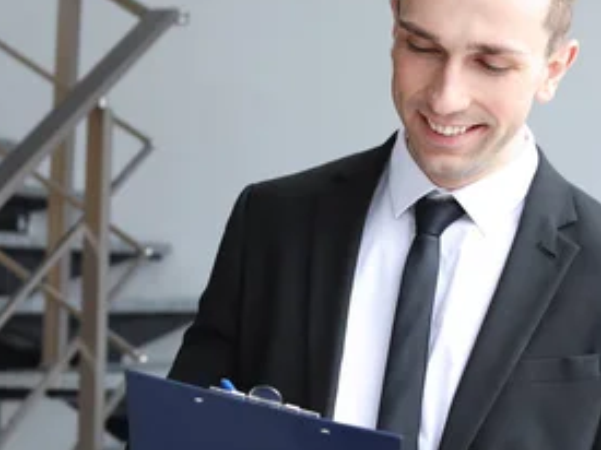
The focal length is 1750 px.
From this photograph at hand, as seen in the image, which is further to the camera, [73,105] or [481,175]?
[73,105]

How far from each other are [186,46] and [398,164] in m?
3.15

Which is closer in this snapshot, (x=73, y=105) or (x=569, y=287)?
(x=569, y=287)

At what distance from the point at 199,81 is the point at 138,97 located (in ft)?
0.57

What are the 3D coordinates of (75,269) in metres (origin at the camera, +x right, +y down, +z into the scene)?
(-0.55, 0.11, 4.32)

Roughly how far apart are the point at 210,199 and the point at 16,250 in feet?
1.71

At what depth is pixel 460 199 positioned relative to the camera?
1356 mm

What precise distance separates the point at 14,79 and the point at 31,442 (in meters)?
0.95

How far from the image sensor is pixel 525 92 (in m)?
1.29

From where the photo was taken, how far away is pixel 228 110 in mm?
4436

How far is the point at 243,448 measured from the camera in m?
1.20

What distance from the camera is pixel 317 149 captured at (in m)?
4.34

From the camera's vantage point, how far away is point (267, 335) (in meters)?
1.37

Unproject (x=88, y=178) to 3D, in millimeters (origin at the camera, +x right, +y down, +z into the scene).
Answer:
(-411, -91, 3440)

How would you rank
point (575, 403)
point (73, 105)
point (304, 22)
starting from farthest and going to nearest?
point (304, 22), point (73, 105), point (575, 403)

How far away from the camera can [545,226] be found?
134cm

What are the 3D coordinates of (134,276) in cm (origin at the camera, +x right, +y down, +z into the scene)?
(-42, 13, 443)

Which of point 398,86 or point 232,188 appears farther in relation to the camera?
point 232,188

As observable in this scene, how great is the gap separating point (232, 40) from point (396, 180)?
3098mm

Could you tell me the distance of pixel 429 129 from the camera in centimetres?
130

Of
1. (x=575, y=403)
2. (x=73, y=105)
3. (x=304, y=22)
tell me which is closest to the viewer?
(x=575, y=403)

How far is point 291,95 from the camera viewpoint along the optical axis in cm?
437

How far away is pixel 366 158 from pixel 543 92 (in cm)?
16
